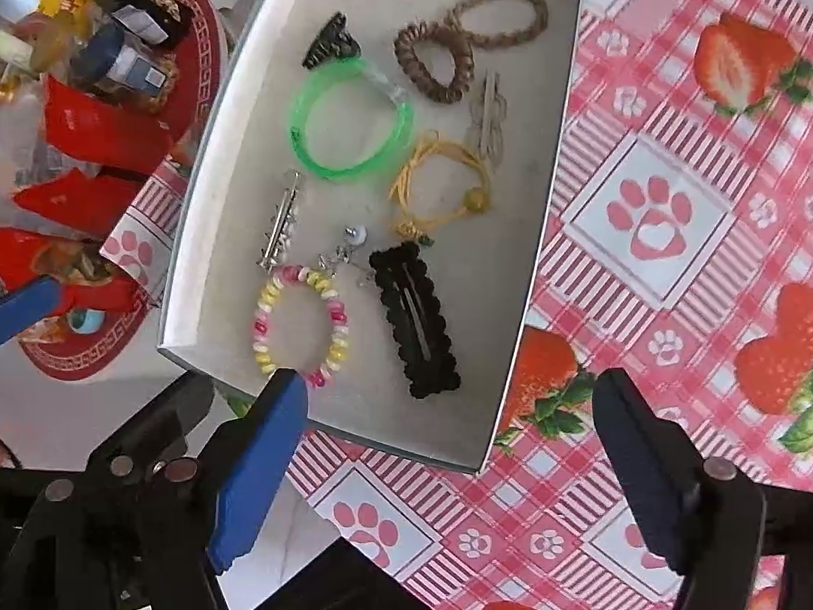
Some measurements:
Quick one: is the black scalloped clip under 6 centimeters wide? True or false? True
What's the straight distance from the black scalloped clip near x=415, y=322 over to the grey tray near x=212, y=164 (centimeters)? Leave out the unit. 17
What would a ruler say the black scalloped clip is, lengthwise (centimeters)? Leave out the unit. 8
